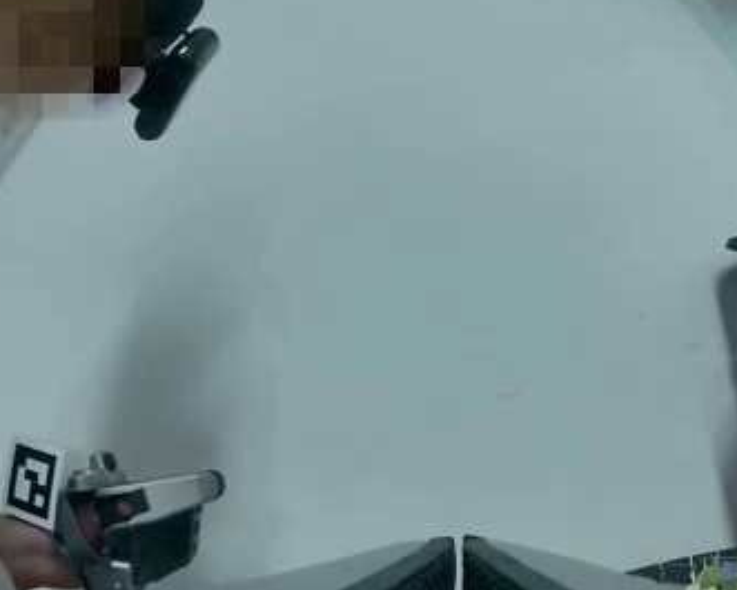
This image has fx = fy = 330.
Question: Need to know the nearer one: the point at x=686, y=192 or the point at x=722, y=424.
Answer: the point at x=722, y=424

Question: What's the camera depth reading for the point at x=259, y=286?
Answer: 519 millimeters

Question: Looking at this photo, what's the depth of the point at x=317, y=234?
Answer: 534 millimeters

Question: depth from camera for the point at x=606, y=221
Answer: 504 millimeters

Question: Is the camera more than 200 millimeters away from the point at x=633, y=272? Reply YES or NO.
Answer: YES

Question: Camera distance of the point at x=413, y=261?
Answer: 508 millimeters

